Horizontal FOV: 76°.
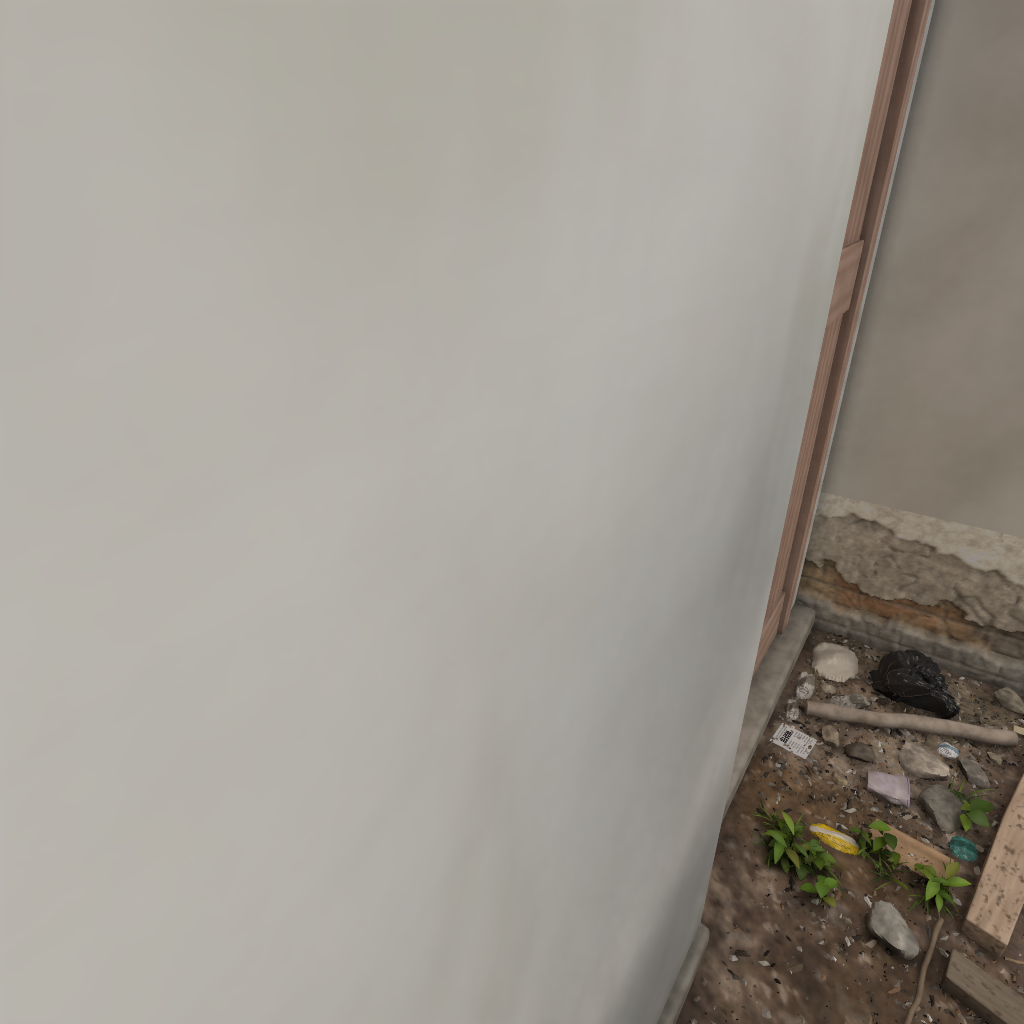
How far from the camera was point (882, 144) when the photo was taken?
4.476 feet

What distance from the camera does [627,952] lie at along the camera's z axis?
70.7 centimetres

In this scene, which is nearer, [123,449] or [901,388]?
[123,449]

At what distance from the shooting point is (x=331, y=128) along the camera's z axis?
0.496 ft

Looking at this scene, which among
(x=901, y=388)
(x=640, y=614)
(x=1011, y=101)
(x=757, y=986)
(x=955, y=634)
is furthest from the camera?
(x=955, y=634)

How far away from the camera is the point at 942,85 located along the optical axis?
1418 millimetres

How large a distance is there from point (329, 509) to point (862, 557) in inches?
80.57

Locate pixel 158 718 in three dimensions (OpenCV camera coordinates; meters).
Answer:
(-0.083, 0.049, 0.154)

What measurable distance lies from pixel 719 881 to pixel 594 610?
1.262m

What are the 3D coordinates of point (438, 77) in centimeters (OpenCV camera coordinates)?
(-2.0, -11.5, 17.3)

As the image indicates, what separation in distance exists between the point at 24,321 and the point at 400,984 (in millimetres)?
302

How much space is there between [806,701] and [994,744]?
1.452 ft

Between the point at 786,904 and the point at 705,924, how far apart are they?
0.571 ft

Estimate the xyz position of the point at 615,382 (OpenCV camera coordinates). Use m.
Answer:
(0.049, -0.062, 0.312)

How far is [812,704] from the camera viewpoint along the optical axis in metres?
1.725

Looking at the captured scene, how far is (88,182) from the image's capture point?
0.375ft

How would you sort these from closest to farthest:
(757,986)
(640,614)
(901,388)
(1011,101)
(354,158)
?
(354,158) < (640,614) < (757,986) < (1011,101) < (901,388)

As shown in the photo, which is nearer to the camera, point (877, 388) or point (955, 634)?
point (877, 388)

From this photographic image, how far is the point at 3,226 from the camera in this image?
0.106m

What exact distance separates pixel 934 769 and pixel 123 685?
1869mm

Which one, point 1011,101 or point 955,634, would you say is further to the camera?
point 955,634

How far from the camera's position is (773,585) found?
5.647 ft

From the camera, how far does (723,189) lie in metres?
0.362
